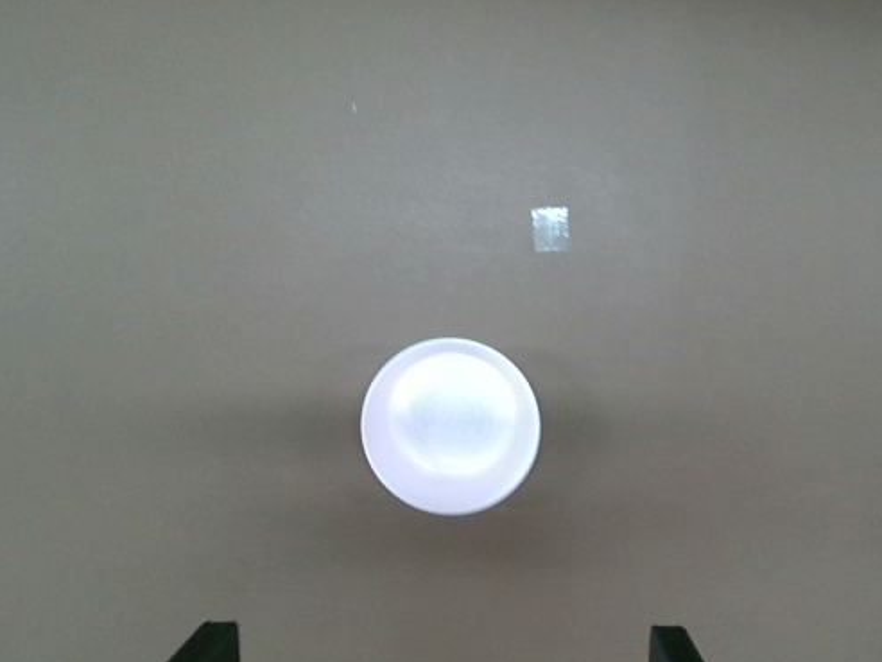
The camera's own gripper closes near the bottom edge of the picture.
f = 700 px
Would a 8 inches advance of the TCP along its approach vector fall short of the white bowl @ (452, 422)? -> yes
